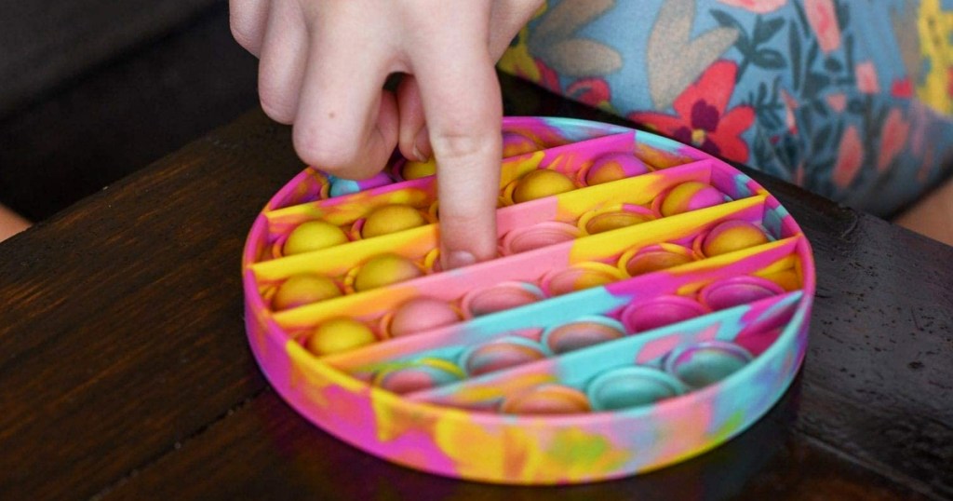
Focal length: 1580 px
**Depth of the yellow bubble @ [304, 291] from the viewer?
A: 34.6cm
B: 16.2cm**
A

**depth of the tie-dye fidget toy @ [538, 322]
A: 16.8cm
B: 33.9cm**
B

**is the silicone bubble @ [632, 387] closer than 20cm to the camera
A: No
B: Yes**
A

